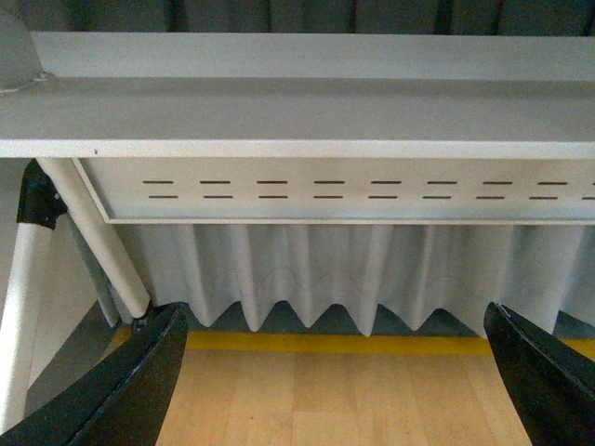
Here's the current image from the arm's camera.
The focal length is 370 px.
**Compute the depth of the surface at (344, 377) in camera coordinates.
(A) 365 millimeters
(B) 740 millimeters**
(B) 740 millimeters

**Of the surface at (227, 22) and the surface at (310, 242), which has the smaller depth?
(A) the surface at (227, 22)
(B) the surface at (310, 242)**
(A) the surface at (227, 22)

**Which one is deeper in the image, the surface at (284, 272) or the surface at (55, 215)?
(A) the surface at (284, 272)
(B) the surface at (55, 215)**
(A) the surface at (284, 272)

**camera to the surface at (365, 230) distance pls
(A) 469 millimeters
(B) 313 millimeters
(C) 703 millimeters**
(C) 703 millimeters

